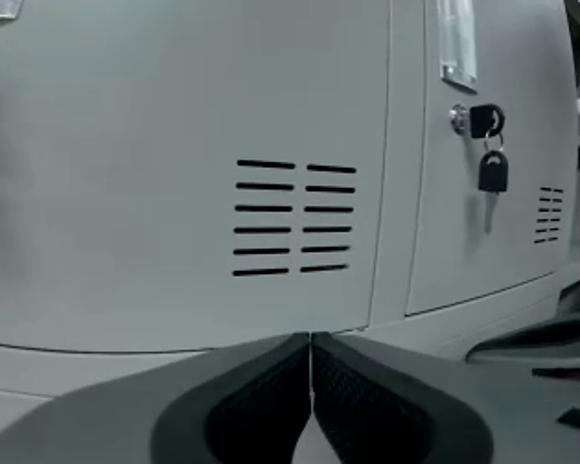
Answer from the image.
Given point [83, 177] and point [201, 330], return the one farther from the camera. point [201, 330]
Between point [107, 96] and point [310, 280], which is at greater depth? point [310, 280]
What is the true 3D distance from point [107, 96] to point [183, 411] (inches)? 5.0 inches
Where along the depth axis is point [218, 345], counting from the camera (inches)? 5.7 inches
